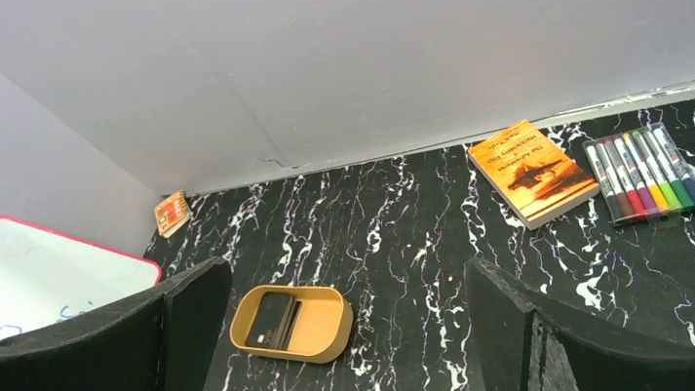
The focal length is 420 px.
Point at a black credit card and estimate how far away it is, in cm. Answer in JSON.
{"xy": [276, 305], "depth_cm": 65.3}
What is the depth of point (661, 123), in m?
0.59
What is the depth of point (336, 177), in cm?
81.3
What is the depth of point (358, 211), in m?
0.74
